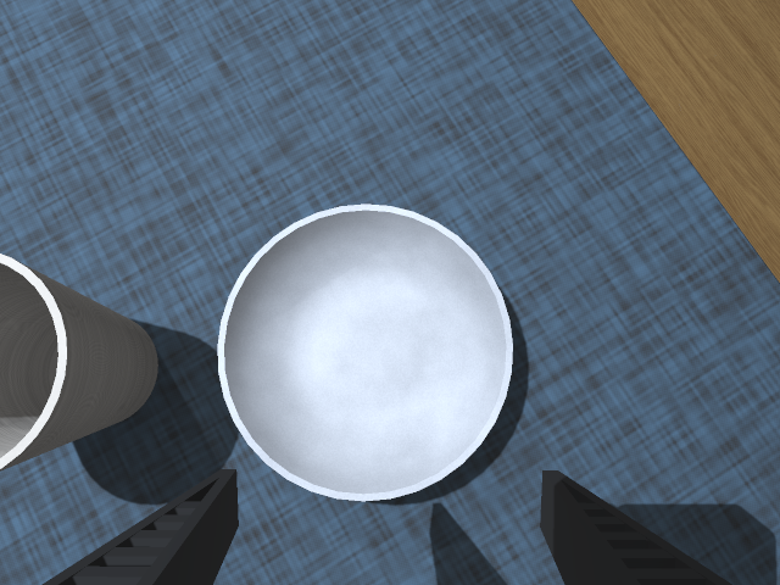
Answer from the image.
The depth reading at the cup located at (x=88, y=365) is 19.4 cm.
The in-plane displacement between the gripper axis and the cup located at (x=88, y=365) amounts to 11.0 cm to the left and 1.2 cm up.
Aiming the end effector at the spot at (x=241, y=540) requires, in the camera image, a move down.
